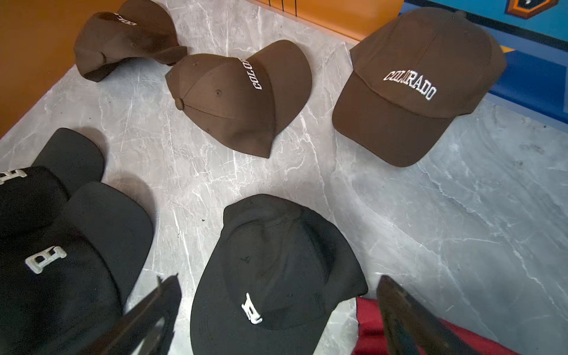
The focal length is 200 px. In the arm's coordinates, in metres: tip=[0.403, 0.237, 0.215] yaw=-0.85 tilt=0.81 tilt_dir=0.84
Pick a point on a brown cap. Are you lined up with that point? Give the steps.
Brown cap: at (429, 64)
Going straight down, the gripper lands at: (291, 268)
Offset right in the picture ≈ 0.181 m
Offset up in the picture ≈ 0.229 m
Picture right, in the arm's axes = (cos(yaw), sin(yaw)) = (cos(-0.85), sin(-0.85)) = (0.660, -0.751)
Picture up, in the arm's axes = (-sin(yaw), cos(yaw)) = (0.751, 0.660)
Move = offset right × picture right + offset up × picture up = 0.181 × (0.660, -0.751) + 0.229 × (0.751, 0.660) = (0.291, 0.015) m
Target = tip + move = (0.403, 0.237) + (0.291, 0.015) = (0.694, 0.252) m
Distance to move = √(0.291² + 0.015²) = 0.291 m
Lined up (within 0.02 m)? 0.291 ≥ 0.02, so no
